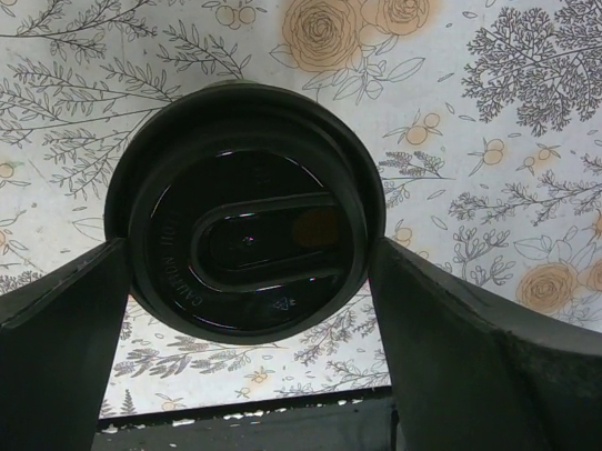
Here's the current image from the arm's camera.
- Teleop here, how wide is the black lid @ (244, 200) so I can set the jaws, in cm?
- 7.9 centimeters
